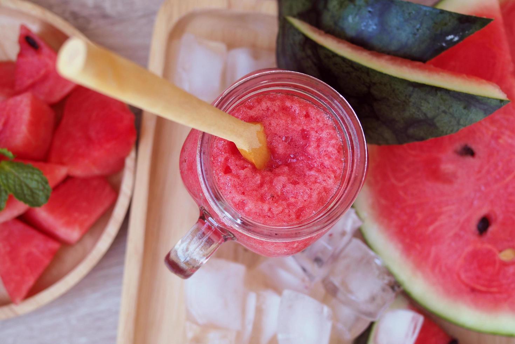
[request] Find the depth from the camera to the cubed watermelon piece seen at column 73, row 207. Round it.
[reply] approximately 12 inches
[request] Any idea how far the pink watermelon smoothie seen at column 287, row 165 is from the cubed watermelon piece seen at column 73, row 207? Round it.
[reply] approximately 6 inches
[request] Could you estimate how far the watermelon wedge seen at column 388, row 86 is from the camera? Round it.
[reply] approximately 10 inches
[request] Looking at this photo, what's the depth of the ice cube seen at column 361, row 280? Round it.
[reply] approximately 12 inches
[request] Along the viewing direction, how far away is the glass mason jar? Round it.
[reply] approximately 9 inches
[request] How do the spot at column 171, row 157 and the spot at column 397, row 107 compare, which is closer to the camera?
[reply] the spot at column 397, row 107
